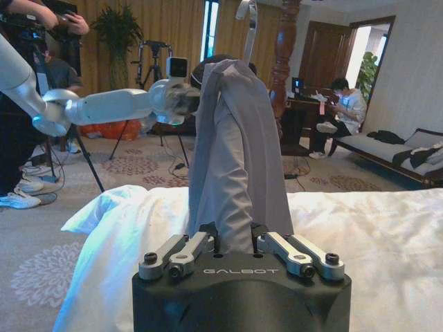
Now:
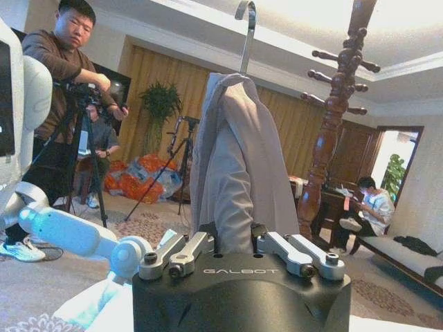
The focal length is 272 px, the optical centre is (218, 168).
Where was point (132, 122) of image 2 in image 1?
[92, 58]
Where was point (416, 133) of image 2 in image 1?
[388, 26]
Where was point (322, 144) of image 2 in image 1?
[282, 38]
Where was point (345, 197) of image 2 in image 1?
[320, 102]
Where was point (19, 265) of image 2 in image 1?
[19, 213]
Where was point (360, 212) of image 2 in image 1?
[336, 115]
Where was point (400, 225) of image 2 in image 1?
[373, 121]
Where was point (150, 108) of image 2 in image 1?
[108, 40]
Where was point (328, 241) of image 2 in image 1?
[307, 148]
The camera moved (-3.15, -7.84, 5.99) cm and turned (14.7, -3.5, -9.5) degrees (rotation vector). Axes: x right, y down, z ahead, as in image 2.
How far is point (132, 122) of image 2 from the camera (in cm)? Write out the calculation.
In image 1: (92, 58)
Lens distortion: small
Corrected for the turn = (92, 58) rotated by (-14.7, 3.5, 9.5) degrees = (132, 119)
Disparity in y = 119 - 122 = -3 px, too small to triangulate
Depth ~ 474.2 cm
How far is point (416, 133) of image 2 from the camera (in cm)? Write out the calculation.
In image 1: (388, 26)
Lens distortion: small
Corrected for the turn = (388, 26) rotated by (-14.7, 3.5, 9.5) degrees = (412, 131)
Disparity in x = 412 - 416 = -4 px, too small to triangulate
Depth ~ 418.0 cm
